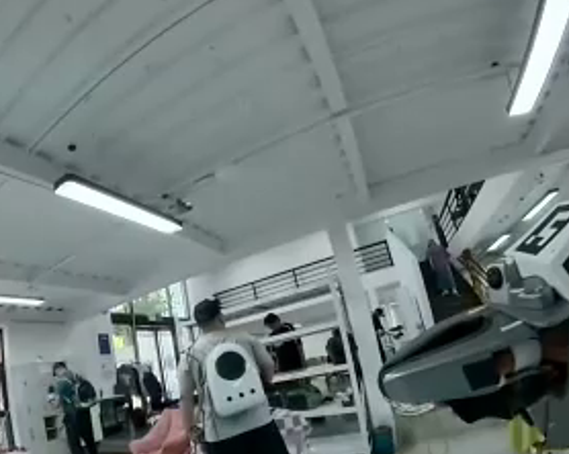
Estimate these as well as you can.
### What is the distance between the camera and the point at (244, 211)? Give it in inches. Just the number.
135.5

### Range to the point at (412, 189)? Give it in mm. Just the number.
3484

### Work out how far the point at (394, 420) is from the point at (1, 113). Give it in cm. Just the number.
405.9

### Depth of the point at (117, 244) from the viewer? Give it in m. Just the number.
3.276

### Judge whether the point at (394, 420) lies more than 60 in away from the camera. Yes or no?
Yes.

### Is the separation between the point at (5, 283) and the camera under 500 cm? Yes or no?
Yes.

